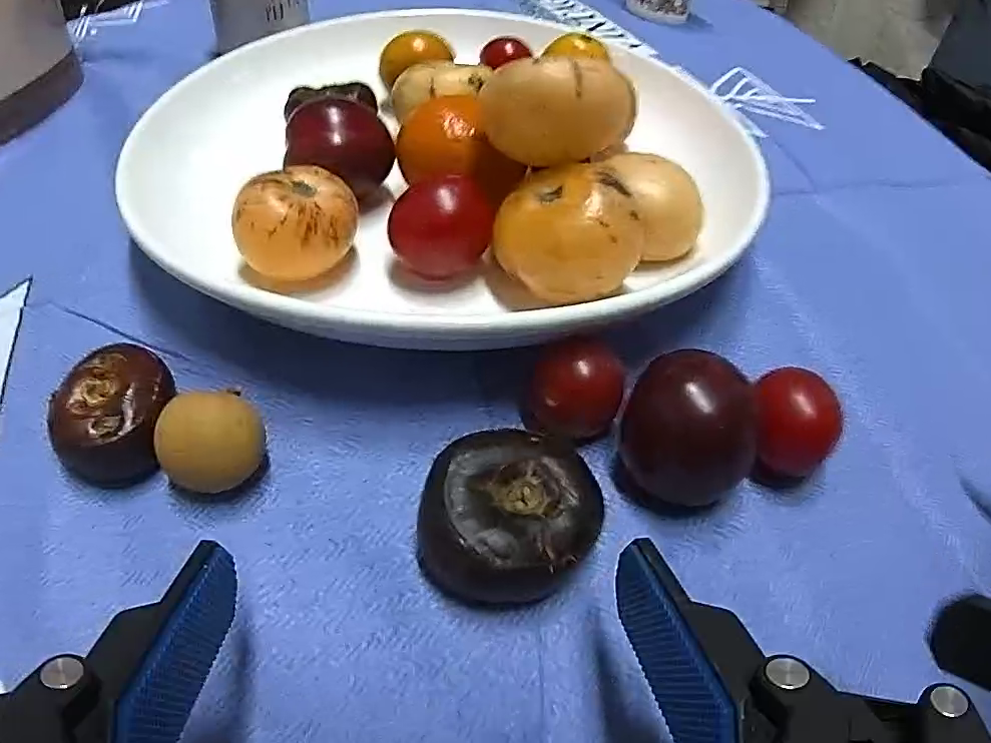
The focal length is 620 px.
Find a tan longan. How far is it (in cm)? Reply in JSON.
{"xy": [210, 442], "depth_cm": 14.5}
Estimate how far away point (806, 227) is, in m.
0.236
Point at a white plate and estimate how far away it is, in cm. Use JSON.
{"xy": [185, 146], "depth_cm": 23.7}
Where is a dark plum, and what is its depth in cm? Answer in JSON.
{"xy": [687, 428], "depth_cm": 13.7}
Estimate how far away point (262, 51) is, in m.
0.277
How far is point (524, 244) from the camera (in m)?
0.169
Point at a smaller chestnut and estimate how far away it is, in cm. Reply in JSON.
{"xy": [107, 412], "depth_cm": 15.2}
